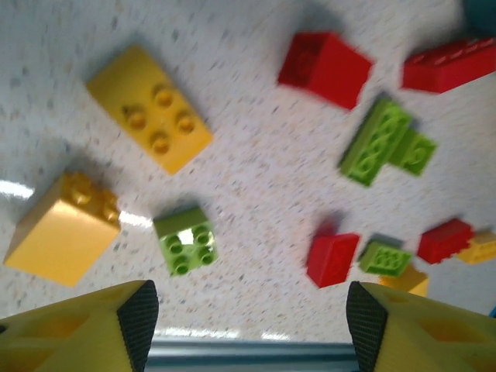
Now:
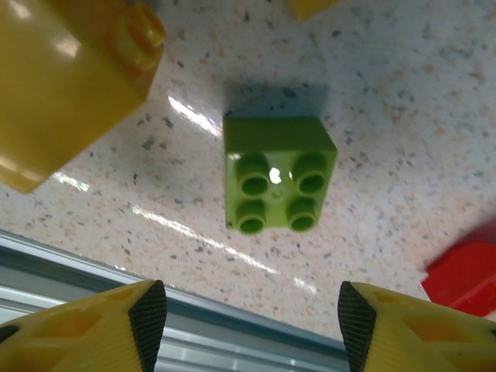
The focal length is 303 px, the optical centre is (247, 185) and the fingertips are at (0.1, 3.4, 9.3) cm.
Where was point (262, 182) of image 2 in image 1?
[179, 246]
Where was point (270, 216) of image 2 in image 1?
[191, 262]
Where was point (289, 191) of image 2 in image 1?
[195, 246]
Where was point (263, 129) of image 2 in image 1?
[173, 221]
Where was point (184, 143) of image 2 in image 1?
[136, 240]
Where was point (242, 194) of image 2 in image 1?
[173, 255]
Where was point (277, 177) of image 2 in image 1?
[186, 242]
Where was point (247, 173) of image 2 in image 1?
[171, 244]
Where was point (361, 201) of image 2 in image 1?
[243, 238]
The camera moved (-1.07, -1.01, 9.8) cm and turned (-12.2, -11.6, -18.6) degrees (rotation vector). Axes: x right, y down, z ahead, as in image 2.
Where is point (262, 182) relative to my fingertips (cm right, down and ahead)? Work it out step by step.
Match in image 1: (179, 246)
Lens distortion: small
Corrected for the turn = (179, 246) rotated by (12.2, 11.6, 18.6) degrees = (236, 167)
Parallax in x = 236 - 262 = -26 px
Pixels from centre = 236 - 247 = -11 px
Depth = (focal length × move right - pixels from centre × move ahead) / parallax = (303 × (-1.07) - (-11) × 9.8) / (-26) = (-324.21 - (-107.8)) / (-26) = -216.41 / (-26) = 8.3 cm
Right of the camera = (x - centre x) × depth / focal length = (262 - 247) × 8.3 / 303 = 0.4 cm
Down from the camera = (y - centre y) × depth / focal length = (182 - 185) × 8.3 / 303 = -0.1 cm
From the fingertips = (right, down, depth) - fingertips = (0.4, -0.1, 8.3) - (0.1, 3.4, 9.3) = (0.3, -3.5, -1.0) cm
Is that point where the fingertips would close? no
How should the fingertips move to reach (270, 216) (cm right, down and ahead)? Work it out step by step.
Match in image 1: (191, 262)
Lens distortion: small
Corrected for the turn = (191, 262) rotated by (12.2, 11.6, 18.6) degrees = (242, 185)
Parallax in y = 185 - 216 = -31 px
Pixels from centre = 185 - 185 = 0 px
Depth = (focal length × move down - pixels from centre × move ahead) / parallax = (303 × (-1.01) - 0 × 9.8) / (-31) = (-306.03 - 0) / (-31) = -306.03 / (-31) = 9.9 cm
Right of the camera = (x - centre x) × depth / focal length = (270 - 247) × 9.9 / 303 = 0.8 cm
Down from the camera = (y - centre y) × depth / focal length = (216 - 185) × 9.9 / 303 = 1.0 cm
From the fingertips = (right, down, depth) - fingertips = (0.8, 1.0, 9.9) - (0.1, 3.4, 9.3) = (0.7, -2.4, 0.6) cm
Is that point where the fingertips would close? no
